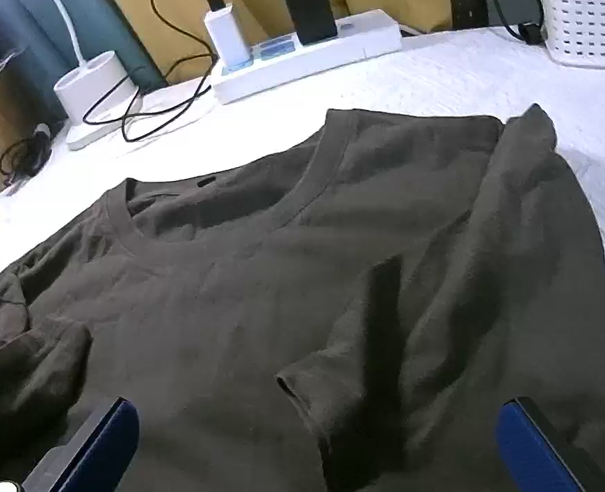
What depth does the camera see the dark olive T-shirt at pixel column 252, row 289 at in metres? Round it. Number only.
0.22
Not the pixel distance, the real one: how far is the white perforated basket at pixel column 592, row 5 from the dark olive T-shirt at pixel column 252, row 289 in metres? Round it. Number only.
0.32
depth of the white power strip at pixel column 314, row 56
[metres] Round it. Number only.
0.37
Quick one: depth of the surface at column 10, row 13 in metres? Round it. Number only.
0.38
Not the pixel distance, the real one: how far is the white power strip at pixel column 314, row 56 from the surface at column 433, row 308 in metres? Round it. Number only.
0.29
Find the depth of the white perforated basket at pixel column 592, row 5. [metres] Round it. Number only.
0.23
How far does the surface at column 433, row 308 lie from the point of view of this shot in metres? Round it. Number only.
0.17
